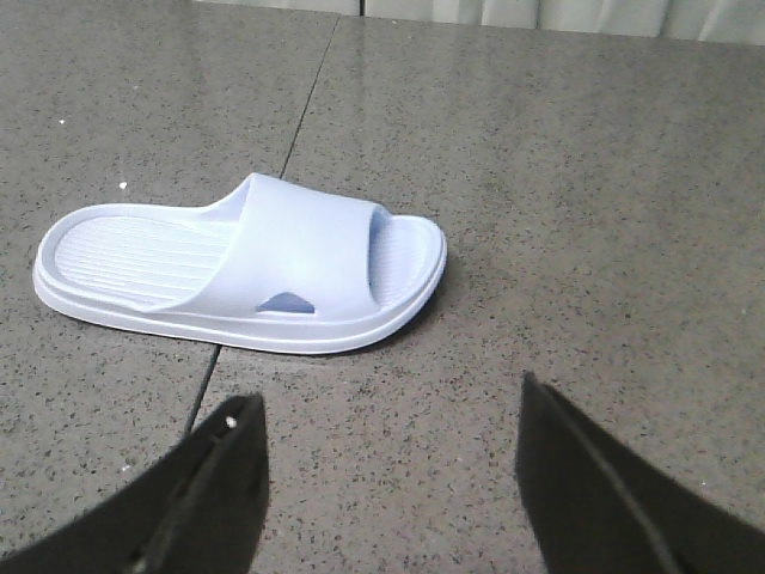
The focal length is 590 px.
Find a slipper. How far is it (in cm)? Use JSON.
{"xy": [280, 268], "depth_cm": 31.5}
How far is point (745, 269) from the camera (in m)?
0.391
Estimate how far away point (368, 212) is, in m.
0.351
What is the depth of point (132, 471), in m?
0.279
